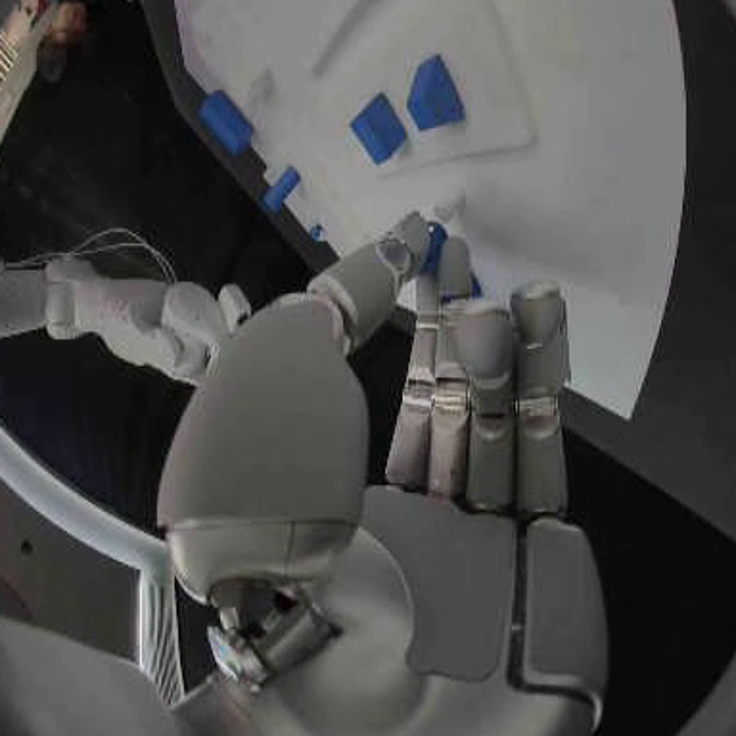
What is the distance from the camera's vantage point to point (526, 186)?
0.09 metres

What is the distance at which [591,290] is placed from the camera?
0.10 meters

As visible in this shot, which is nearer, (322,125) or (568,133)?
(568,133)

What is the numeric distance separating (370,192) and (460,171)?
8.7 cm

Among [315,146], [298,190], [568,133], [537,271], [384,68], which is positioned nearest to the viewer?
[568,133]

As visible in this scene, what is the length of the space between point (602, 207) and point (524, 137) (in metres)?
0.04

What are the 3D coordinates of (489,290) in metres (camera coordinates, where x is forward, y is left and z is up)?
(0.167, -0.085, 0.043)

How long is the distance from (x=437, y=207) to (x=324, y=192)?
145 millimetres

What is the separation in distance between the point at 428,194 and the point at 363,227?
106mm

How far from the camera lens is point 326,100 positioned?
12.2 cm

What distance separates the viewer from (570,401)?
21.4 centimetres

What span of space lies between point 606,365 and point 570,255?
74 mm

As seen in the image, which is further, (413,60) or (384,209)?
(384,209)

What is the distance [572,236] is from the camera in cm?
8.6

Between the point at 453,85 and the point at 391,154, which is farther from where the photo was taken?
the point at 391,154

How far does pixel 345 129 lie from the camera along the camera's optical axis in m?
0.13

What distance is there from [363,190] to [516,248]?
0.392ft

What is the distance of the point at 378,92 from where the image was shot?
0.299ft

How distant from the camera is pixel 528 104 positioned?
58 mm

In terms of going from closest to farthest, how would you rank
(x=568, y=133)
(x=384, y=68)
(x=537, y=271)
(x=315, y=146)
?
(x=568, y=133) → (x=384, y=68) → (x=537, y=271) → (x=315, y=146)

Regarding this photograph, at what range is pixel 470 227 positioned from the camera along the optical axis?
13.2cm

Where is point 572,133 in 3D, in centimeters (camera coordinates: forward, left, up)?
(5.5, -6.7, 6.1)

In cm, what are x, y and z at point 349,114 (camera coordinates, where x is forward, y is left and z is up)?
(11.7, 1.1, 11.3)
